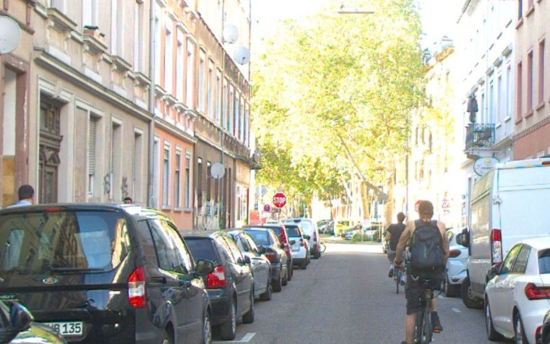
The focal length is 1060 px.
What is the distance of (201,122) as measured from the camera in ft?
136

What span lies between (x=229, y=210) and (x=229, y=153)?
298cm

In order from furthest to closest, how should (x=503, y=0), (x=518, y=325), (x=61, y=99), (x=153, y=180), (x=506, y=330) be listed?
(x=503, y=0) → (x=153, y=180) → (x=61, y=99) → (x=506, y=330) → (x=518, y=325)

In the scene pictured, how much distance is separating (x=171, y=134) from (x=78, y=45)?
1183 centimetres

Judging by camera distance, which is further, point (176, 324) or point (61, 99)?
point (61, 99)

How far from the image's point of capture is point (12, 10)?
18794mm

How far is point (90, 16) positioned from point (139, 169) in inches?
258

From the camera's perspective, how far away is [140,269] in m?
9.31

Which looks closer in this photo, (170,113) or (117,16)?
(117,16)

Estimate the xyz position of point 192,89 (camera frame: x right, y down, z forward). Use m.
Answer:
(-2.97, -2.84, 39.47)

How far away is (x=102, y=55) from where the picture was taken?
24972 millimetres

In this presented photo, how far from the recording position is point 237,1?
53.7 meters

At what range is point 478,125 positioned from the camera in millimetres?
50886

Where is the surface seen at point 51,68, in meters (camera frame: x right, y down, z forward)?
(-4.26, -1.89, 21.11)

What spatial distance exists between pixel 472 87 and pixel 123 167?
92.1 feet

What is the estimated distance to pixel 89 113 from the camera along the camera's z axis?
2415 cm

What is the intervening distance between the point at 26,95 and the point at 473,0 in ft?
117

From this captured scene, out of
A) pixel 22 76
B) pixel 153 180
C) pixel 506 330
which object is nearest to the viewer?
pixel 506 330

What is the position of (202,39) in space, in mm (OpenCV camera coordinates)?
(-2774, -4868, 41745)

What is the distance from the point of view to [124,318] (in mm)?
9144

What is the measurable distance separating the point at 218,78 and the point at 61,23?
25086mm

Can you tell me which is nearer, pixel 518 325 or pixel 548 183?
pixel 518 325

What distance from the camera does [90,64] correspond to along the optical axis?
79.7ft
